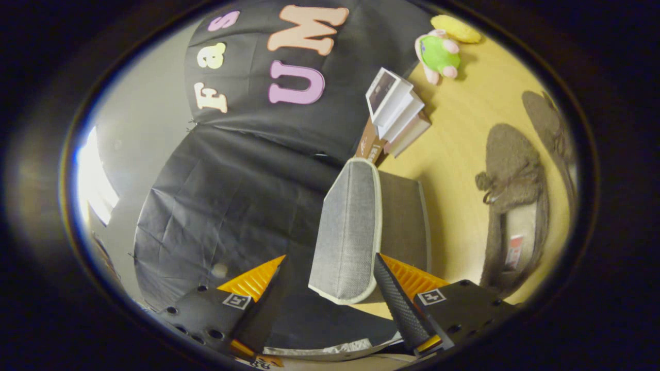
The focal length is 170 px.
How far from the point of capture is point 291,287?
0.696 m

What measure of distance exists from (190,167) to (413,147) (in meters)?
1.300

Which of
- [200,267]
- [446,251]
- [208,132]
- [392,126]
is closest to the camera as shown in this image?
[446,251]

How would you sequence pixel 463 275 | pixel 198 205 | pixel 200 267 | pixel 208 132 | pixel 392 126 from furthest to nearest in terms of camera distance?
pixel 208 132
pixel 198 205
pixel 200 267
pixel 392 126
pixel 463 275

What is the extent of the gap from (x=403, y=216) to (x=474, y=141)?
8.31 inches

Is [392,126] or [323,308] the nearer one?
[392,126]

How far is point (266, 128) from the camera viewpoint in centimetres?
103.4

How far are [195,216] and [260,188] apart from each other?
1.487 ft

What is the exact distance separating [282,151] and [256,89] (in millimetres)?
517

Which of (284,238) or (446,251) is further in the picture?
(284,238)

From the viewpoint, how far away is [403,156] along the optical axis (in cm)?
43.6

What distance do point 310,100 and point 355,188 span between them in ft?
2.684

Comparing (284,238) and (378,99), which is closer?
(378,99)

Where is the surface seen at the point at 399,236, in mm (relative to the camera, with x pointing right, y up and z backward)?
(101, -78, -238)

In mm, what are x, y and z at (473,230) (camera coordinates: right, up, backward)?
(218, -68, -192)

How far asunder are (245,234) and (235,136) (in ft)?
2.689

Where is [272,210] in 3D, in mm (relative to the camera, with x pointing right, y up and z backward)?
(-337, -116, -884)

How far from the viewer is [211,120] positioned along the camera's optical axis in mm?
987

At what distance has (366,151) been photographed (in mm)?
548

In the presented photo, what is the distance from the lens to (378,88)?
449 mm

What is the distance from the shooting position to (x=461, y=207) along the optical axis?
23.1cm

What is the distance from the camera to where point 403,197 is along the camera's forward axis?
281 millimetres

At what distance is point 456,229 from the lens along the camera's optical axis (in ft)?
0.745
